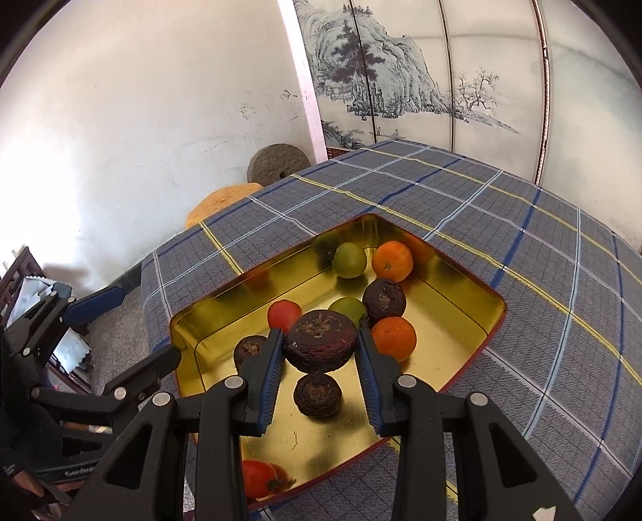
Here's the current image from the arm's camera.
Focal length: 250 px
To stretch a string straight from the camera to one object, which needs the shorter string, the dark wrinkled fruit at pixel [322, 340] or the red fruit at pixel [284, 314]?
the dark wrinkled fruit
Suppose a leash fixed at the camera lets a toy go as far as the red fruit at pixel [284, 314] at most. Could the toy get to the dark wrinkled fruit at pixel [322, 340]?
yes
